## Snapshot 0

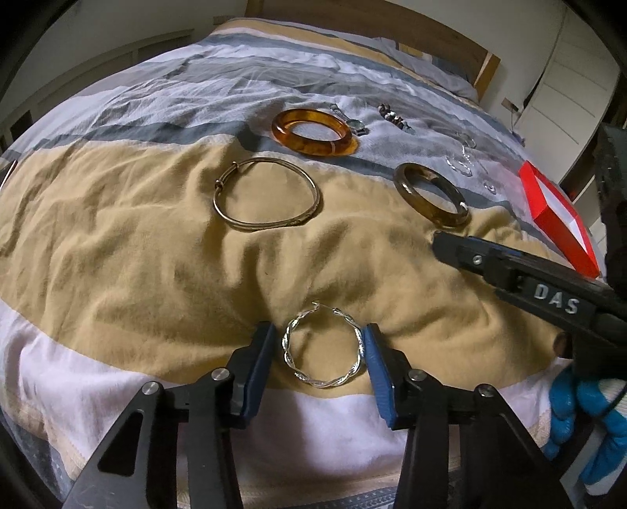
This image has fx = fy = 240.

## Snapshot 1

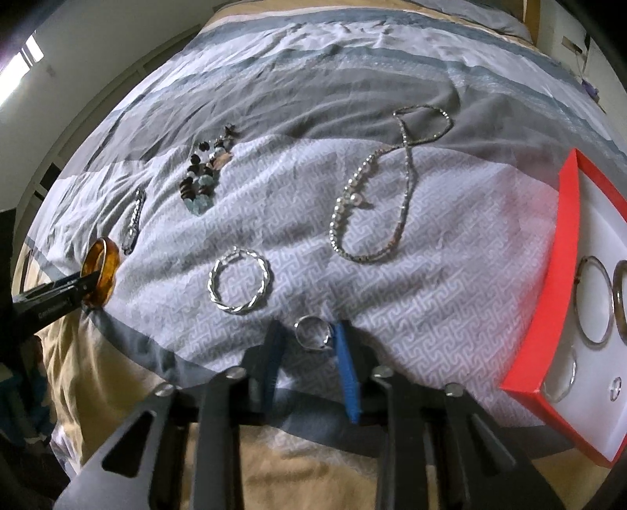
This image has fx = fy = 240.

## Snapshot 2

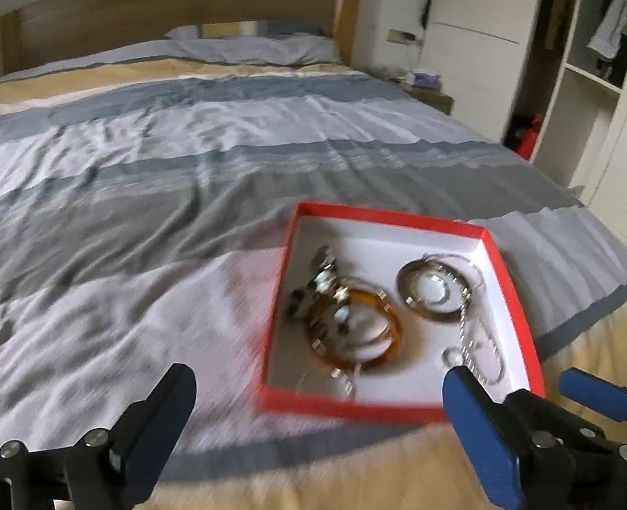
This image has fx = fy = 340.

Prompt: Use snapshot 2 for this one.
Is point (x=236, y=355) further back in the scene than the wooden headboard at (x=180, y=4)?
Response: No

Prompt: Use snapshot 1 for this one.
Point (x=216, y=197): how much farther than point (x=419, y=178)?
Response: Approx. 2.4 cm

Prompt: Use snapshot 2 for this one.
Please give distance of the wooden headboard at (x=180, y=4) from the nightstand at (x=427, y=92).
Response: Approx. 132.3 cm

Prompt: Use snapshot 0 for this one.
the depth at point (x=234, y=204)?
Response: Approx. 14.0 cm

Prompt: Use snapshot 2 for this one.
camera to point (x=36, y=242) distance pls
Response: Approx. 30.1 cm

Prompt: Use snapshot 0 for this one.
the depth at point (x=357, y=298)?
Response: Approx. 11.7 cm

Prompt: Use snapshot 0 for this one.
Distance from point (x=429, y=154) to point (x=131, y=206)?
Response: Approx. 29.4 cm

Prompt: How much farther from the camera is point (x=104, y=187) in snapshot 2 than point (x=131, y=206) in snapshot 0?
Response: 28.7 cm

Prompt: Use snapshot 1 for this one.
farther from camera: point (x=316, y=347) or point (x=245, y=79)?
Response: Point (x=245, y=79)

